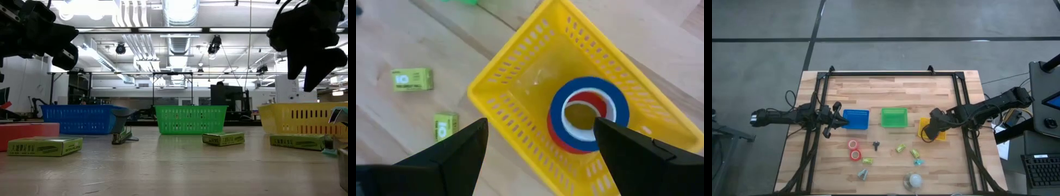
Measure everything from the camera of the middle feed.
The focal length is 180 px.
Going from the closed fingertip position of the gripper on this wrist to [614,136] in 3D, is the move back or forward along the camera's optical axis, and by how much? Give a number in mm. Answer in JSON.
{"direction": "back", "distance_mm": 23}

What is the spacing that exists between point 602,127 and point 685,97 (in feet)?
0.446

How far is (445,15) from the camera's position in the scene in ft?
0.705

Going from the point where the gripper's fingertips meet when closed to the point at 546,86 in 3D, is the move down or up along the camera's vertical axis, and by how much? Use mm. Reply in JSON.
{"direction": "up", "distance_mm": 31}

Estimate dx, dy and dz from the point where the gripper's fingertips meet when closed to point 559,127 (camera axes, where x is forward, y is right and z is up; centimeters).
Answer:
(4.7, 1.6, -0.8)

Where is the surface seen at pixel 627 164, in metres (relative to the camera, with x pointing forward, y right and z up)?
(0.077, 0.043, -0.029)

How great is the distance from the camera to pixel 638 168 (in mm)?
71

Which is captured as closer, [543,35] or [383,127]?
[543,35]

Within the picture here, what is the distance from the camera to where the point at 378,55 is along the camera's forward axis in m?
0.246

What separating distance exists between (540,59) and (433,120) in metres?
0.166

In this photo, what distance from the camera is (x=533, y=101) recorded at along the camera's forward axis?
20.3cm

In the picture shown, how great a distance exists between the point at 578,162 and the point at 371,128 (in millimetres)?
304

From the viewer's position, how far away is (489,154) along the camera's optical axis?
226mm

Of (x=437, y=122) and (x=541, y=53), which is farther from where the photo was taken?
(x=437, y=122)

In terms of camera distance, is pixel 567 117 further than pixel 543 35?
Yes

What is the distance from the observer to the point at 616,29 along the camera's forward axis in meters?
0.177

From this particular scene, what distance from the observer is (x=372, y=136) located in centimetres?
26.8

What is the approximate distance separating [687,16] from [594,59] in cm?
9.0

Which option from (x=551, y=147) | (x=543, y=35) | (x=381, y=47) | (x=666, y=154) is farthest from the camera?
(x=381, y=47)

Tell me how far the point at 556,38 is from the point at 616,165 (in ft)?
0.458

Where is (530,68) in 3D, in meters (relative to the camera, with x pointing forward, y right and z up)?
(0.199, 0.001, 0.032)

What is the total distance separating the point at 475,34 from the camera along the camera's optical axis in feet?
0.686

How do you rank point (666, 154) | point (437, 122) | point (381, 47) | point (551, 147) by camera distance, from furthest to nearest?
point (381, 47) > point (437, 122) > point (551, 147) > point (666, 154)

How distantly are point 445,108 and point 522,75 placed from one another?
11.3cm

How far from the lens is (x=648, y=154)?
0.065m

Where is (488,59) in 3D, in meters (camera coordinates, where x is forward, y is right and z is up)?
(0.210, -0.048, 0.045)

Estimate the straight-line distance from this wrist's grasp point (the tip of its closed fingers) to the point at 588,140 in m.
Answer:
0.063
